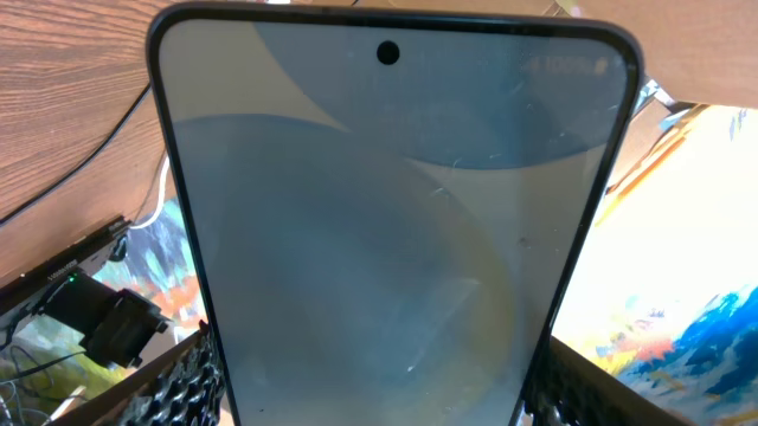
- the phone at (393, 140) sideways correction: right by 3 millimetres
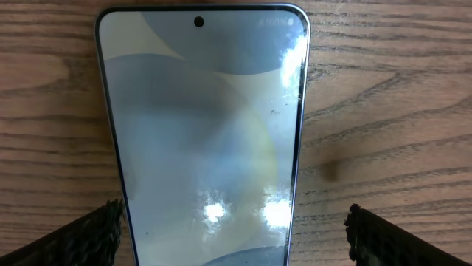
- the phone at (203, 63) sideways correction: left by 11 millimetres
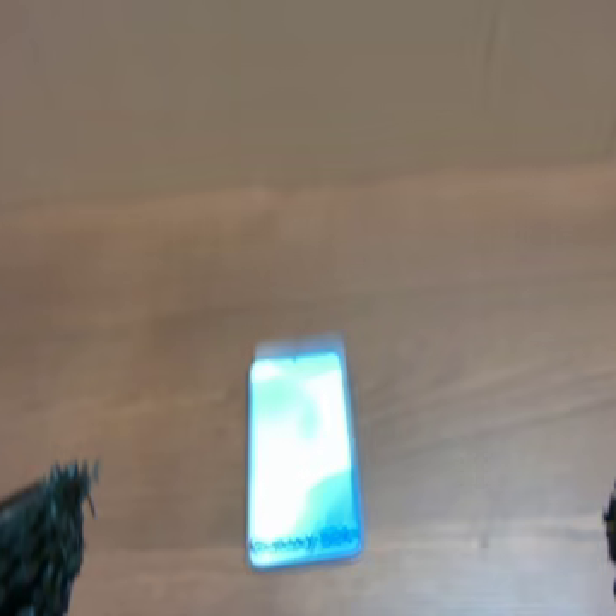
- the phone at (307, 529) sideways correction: left by 29 millimetres
